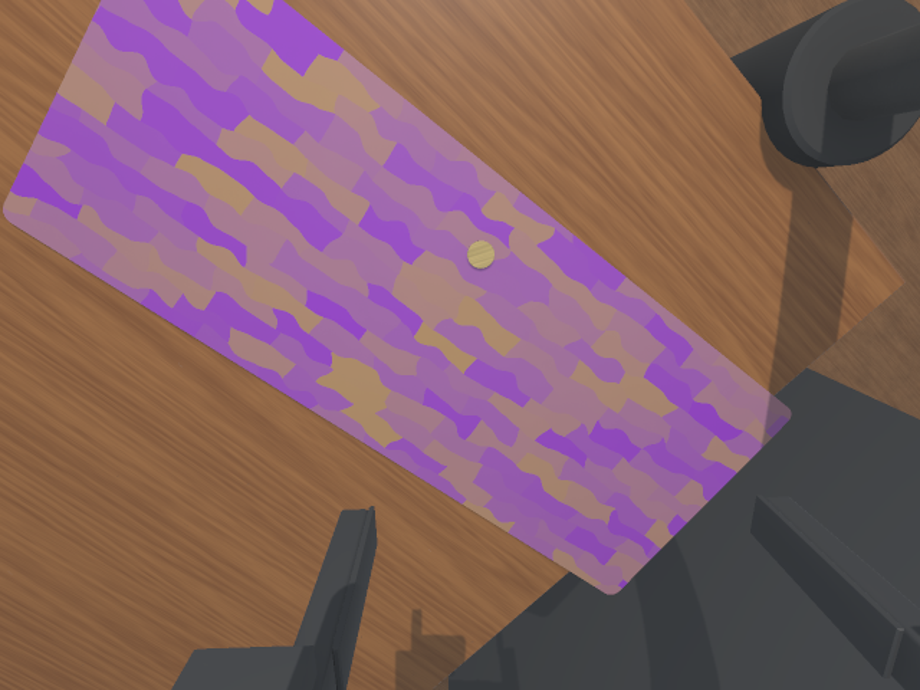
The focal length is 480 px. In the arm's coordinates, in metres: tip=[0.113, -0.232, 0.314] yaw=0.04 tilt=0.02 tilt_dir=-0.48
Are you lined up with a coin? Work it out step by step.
Coin: pixel (480, 255)
Going straight down, the gripper lands at: (481, 302)
Offset right in the picture: about -0.001 m
Offset up in the picture: about 0.032 m
Picture right, in the arm's axes = (cos(yaw), sin(yaw)) = (cos(0.04), sin(0.04)) = (0.999, 0.040)
Picture up, in the arm's axes = (-sin(yaw), cos(yaw)) = (-0.040, 0.999)
Move = offset right * picture right + offset up * picture up = -0.001 * (0.999, 0.040) + 0.032 * (-0.040, 0.999) = (-0.002, 0.032) m
New position = tip + move = (0.113, -0.232) + (-0.002, 0.032) = (0.111, -0.200) m
Distance to move = sqrt((-0.002)^2 + 0.032^2) = 0.032 m
Lined up (within 0.02 m)? 0.032 >= 0.02, so no
